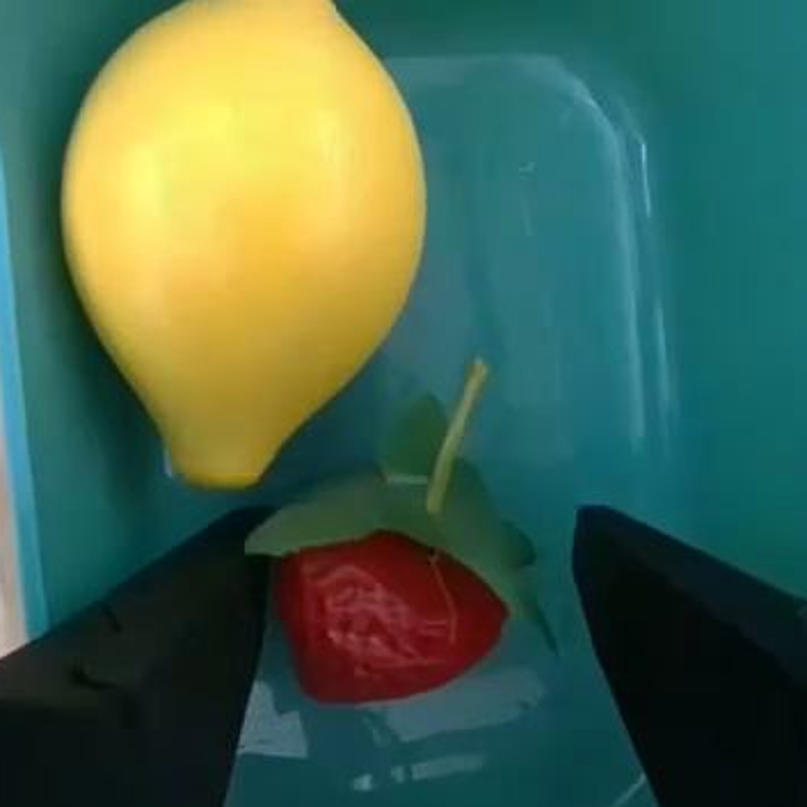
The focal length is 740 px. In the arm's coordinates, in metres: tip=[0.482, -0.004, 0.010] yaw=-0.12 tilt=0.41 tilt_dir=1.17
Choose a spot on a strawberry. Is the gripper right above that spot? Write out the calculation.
Strawberry: at (385, 616)
Where the gripper would land: (428, 545)
Offset right in the picture ~ -0.009 m
Offset up in the picture ~ -0.007 m
Picture right, in the arm's axes = (cos(yaw), sin(yaw)) = (cos(-0.12), sin(-0.12)) = (0.993, -0.120)
Picture up, in the arm's axes = (-sin(yaw), cos(yaw)) = (0.120, 0.993)
Move = offset right * picture right + offset up * picture up = -0.009 * (0.993, -0.120) + (-0.007) * (0.120, 0.993) = (-0.010, -0.006) m
New position = tip + move = (0.482, -0.004) + (-0.010, -0.006) = (0.472, -0.010) m
Distance to move = sqrt((-0.010)**2 + (-0.006)**2) = 0.012 m
Lined up (within 0.02 m)? 0.012 < 0.02, so yes
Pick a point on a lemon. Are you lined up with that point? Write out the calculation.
Lemon: at (245, 227)
Where the gripper would land: (428, 545)
Offset right in the picture ~ -0.026 m
Offset up in the picture ~ 0.039 m
Picture right, in the arm's axes = (cos(yaw), sin(yaw)) = (cos(-0.12), sin(-0.12)) = (0.993, -0.120)
Picture up, in the arm's axes = (-sin(yaw), cos(yaw)) = (0.120, 0.993)
Move = offset right * picture right + offset up * picture up = -0.026 * (0.993, -0.120) + 0.039 * (0.120, 0.993) = (-0.021, 0.042) m
New position = tip + move = (0.482, -0.004) + (-0.021, 0.042) = (0.461, 0.038) m
Distance to move = sqrt((-0.021)**2 + 0.042**2) = 0.047 m
Lined up (within 0.02 m)? 0.047 >= 0.02, so no
